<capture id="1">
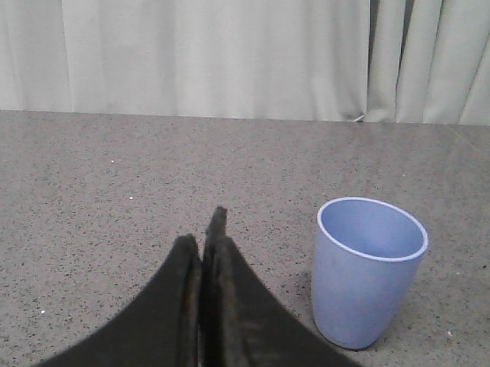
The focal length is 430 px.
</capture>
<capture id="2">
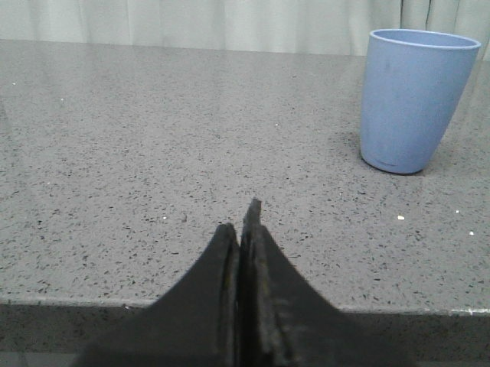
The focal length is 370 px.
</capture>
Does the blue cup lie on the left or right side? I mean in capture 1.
Right
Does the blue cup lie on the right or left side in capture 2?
Right
